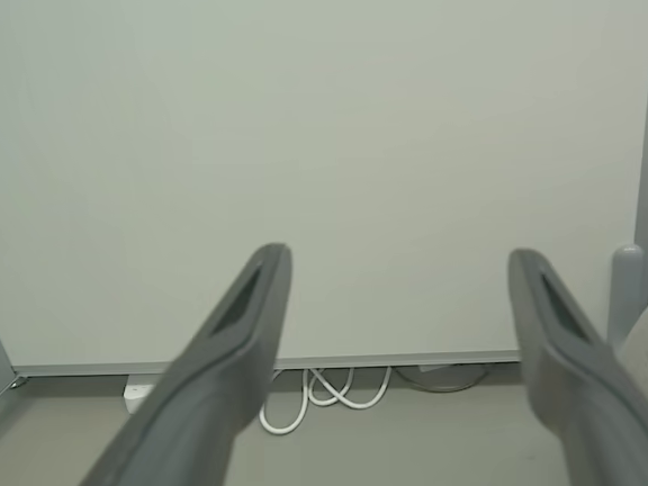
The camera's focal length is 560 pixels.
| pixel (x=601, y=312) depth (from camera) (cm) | 70.6 |
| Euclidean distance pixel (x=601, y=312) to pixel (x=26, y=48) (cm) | 80.1 |
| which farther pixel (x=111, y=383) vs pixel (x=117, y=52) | pixel (x=111, y=383) |
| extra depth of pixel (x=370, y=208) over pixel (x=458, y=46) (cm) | 10.6 |
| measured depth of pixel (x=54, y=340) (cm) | 89.9 |
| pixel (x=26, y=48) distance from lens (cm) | 70.2 |
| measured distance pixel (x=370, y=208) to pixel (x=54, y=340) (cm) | 53.9 |
